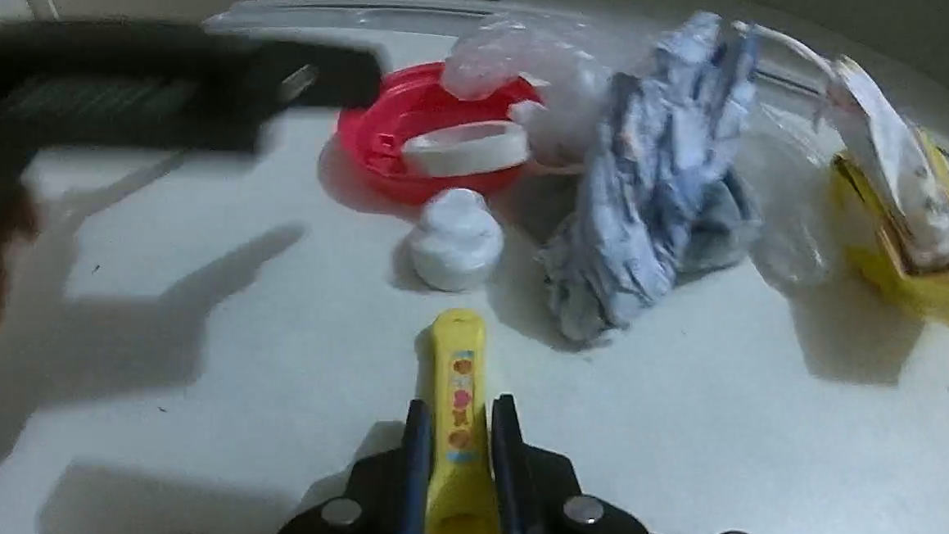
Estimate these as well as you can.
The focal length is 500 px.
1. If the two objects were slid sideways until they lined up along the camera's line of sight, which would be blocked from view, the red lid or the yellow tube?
the red lid
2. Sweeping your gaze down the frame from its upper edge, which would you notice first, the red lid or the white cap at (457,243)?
the red lid
